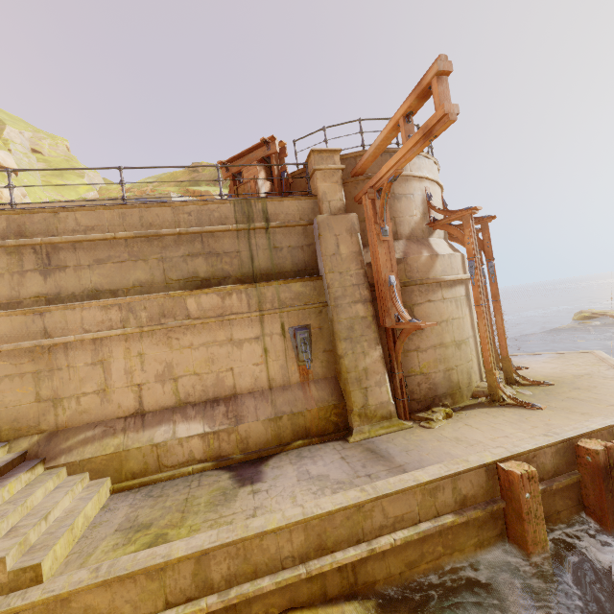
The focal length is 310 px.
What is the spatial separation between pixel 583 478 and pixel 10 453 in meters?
10.7

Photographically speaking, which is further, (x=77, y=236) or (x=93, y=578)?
(x=77, y=236)

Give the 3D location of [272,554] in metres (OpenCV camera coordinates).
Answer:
(-0.48, 3.50, 4.34)

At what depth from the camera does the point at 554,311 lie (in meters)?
49.9

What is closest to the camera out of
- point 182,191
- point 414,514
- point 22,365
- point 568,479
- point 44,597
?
point 44,597

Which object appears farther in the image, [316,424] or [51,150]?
[51,150]

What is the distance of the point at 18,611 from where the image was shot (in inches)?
143

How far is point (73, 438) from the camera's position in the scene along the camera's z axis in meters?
6.13

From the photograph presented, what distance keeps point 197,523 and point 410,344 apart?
19.0 feet

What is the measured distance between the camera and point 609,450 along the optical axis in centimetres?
529

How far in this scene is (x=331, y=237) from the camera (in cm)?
757

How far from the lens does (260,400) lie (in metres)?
7.02

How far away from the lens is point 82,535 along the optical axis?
476cm

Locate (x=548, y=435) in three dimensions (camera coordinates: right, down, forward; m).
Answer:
(4.51, 2.39, 5.74)

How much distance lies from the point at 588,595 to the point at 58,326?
10862mm

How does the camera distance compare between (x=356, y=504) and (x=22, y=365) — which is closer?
(x=356, y=504)

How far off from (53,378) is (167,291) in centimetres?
279

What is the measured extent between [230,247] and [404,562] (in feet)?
22.6

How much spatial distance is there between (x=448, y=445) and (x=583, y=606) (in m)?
2.96

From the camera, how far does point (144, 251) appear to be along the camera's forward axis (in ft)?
22.8

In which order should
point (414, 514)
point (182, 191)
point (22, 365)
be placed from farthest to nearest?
1. point (182, 191)
2. point (22, 365)
3. point (414, 514)

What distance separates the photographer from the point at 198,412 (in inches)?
265

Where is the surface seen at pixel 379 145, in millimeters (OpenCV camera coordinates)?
(1605, -3583, 6805)
